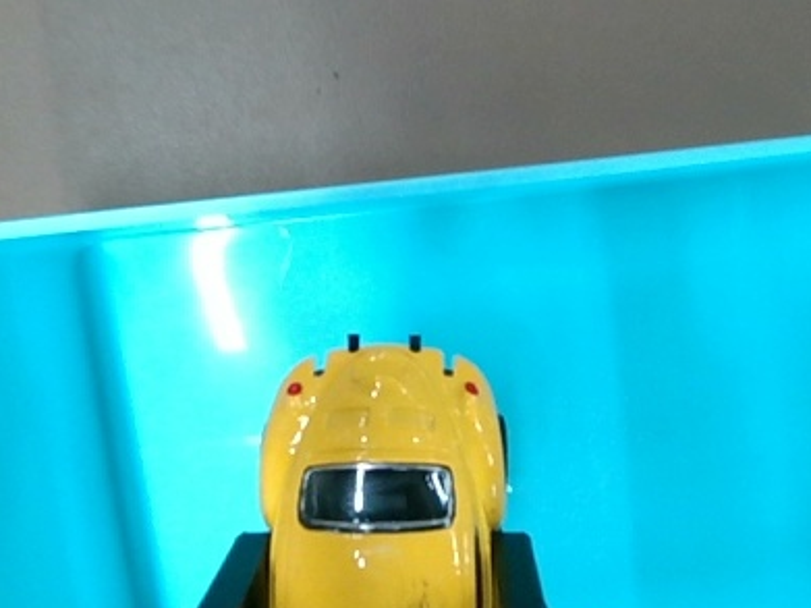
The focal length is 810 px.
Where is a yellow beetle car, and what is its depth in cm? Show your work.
Position in the image: (380, 465)
Edges: (270, 548), (490, 548)
Size in pixels = 490 - 270 = 220 px
Actual size ≈ 3.8 cm
Depth = focal length · actual size / size in pixels = 810 · 3.8 / 220 = 14.0 cm
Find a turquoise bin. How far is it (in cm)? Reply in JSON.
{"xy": [787, 366], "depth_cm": 31.5}
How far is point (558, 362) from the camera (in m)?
0.304
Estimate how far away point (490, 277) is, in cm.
29.8
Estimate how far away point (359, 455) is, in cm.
13.7
